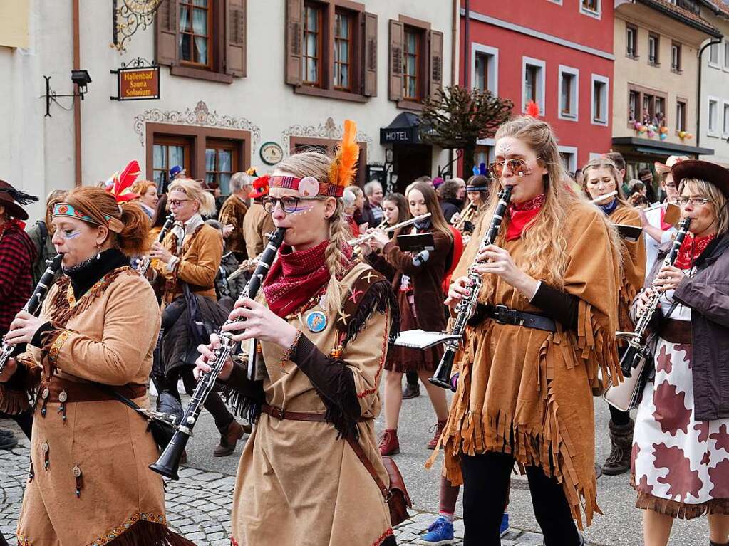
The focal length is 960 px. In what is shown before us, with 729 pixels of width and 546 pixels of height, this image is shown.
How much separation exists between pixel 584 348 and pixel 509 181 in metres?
0.71

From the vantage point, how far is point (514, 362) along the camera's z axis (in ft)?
11.7

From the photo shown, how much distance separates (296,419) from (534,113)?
6.16 ft

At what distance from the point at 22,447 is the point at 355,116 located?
12.4 m

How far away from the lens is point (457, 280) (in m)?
3.68

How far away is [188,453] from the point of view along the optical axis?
6672 millimetres

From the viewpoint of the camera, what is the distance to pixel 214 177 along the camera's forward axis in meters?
15.7

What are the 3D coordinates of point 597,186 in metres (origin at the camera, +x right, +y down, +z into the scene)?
(1.59, -0.59, 6.51)

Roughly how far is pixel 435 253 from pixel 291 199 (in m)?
4.02

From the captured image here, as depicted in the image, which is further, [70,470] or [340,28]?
[340,28]

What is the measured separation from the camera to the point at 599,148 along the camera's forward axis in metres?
27.6

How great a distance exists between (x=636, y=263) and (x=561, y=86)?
21304 millimetres

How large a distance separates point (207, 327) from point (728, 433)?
357 centimetres

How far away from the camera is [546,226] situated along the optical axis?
3.64 metres

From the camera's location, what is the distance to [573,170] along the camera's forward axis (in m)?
26.3

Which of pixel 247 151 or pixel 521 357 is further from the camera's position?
pixel 247 151

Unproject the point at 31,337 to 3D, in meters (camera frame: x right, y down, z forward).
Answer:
(-1.24, 0.24, 3.55)

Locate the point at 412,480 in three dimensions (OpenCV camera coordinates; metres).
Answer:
(0.30, 1.28, 5.87)

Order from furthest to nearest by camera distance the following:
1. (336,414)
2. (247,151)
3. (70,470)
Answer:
(247,151) → (70,470) → (336,414)

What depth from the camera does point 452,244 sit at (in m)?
7.29

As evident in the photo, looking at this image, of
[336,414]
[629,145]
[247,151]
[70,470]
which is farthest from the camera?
[629,145]

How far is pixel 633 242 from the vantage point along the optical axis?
5.38 m

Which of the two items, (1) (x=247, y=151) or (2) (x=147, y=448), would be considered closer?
(2) (x=147, y=448)
